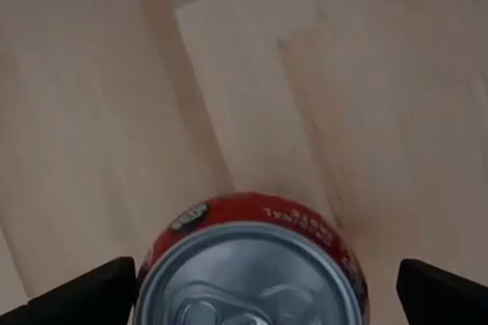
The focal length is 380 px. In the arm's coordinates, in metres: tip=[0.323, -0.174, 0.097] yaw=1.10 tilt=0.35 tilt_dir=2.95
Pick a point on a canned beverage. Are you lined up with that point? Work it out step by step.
Canned beverage: pixel (252, 314)
Spot straight below the gripper: (271, 278)
Error right in the picture ≈ -0.004 m
Error up in the picture ≈ -0.005 m
Picture right, in the arm's axes = (cos(yaw), sin(yaw)) = (cos(1.10), sin(1.10)) = (0.454, 0.891)
Picture up, in the arm's axes = (-sin(yaw), cos(yaw)) = (-0.891, 0.454)
Move = error right × picture right + error up × picture up = -0.004 × (0.454, 0.891) + (-0.005) × (-0.891, 0.454) = (0.003, -0.006) m
Target = tip + move = (0.323, -0.174) + (0.003, -0.006) = (0.326, -0.180) m
Distance to move = √(0.003² + (-0.006)²) = 0.007 m
Lined up (within 0.02 m)? 0.007 < 0.02, so yes
